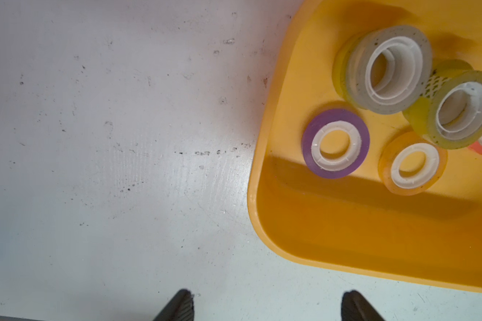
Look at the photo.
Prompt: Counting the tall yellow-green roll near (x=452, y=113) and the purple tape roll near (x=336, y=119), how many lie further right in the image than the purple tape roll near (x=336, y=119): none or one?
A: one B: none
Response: A

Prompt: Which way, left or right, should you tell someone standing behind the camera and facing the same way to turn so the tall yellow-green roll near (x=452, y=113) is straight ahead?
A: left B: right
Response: B

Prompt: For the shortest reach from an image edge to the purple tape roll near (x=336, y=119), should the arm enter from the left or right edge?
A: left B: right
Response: B

